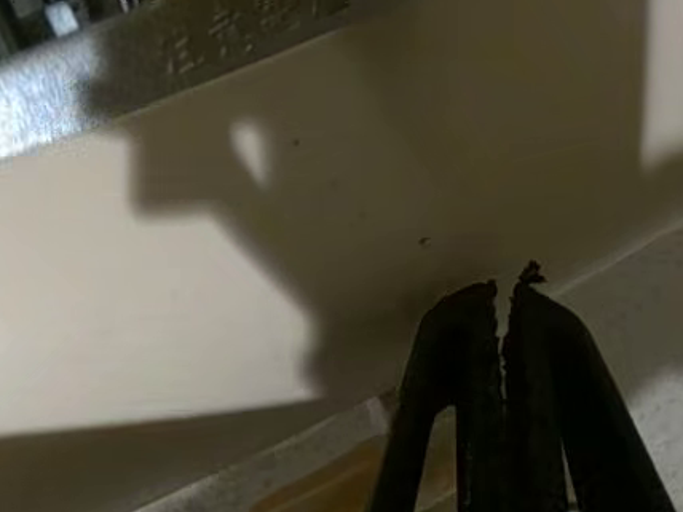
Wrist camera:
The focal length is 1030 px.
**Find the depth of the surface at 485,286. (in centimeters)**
13.0

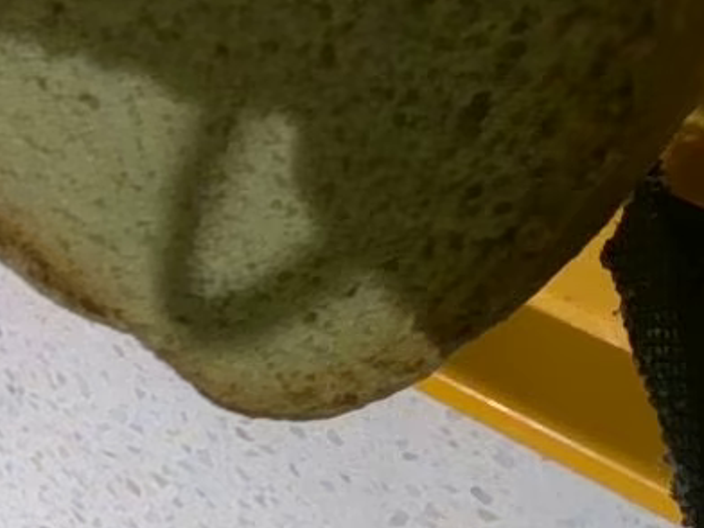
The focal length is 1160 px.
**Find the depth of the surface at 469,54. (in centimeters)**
9.7

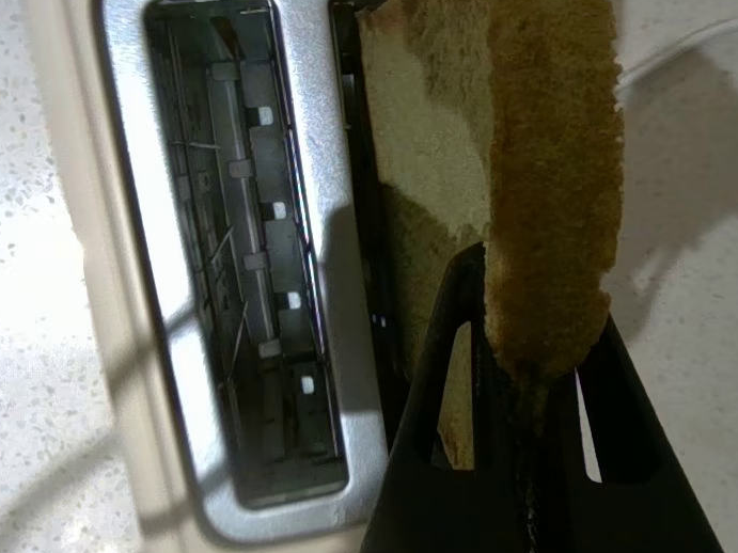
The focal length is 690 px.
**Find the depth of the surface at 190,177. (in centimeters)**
16.3

